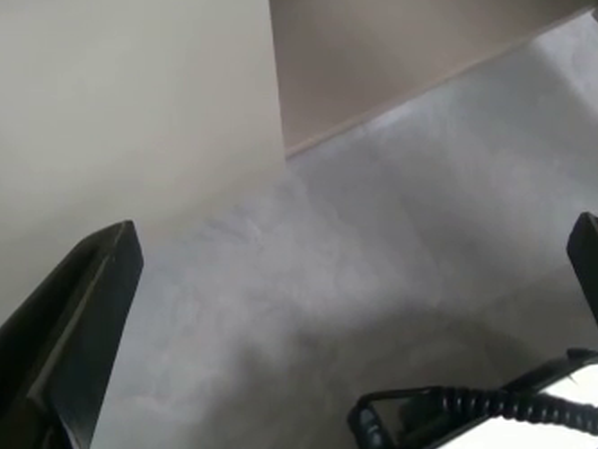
### Camera-wise, the point at (45, 101) or the point at (297, 291), which is closer?
the point at (45, 101)

### Report the depth value at the point at (435, 437). Round it. Don't use digits.
forty-four centimetres

### Given the point at (99, 2) and the point at (397, 94), return the one closer to the camera.
the point at (99, 2)

### Please report the distance between the lens and the point at (376, 378). Round it. Don't use digits.
sixty-five centimetres

### Give me the range from the camera to the point at (379, 106). Round it. Don't use digits.
fifty-six centimetres

